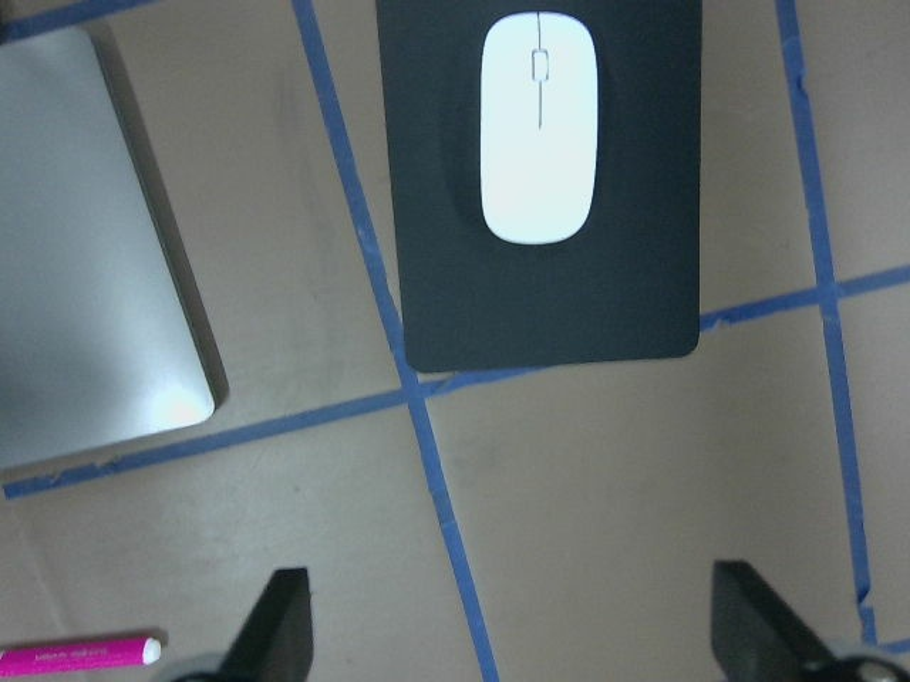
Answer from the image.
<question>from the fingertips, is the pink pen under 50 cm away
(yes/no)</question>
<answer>Yes.</answer>
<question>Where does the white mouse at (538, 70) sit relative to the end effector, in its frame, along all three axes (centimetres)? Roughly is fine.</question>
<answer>right 3 / up 17 / forward 18</answer>
